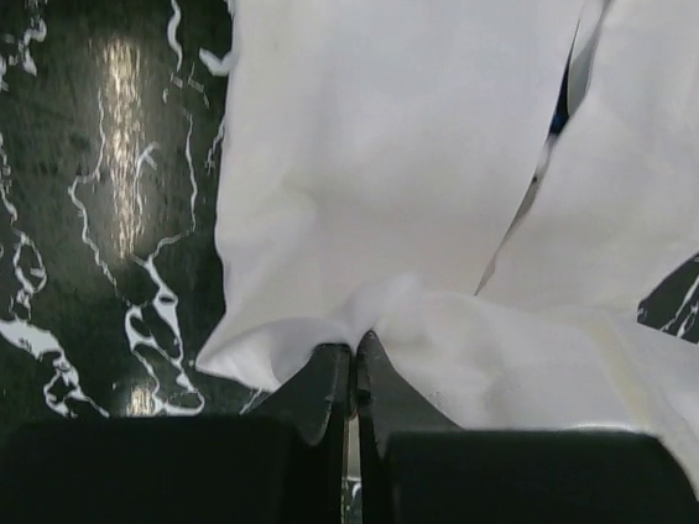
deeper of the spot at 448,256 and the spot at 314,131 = the spot at 448,256
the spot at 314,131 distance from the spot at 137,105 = 6.7 cm
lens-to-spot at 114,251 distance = 20.8 cm
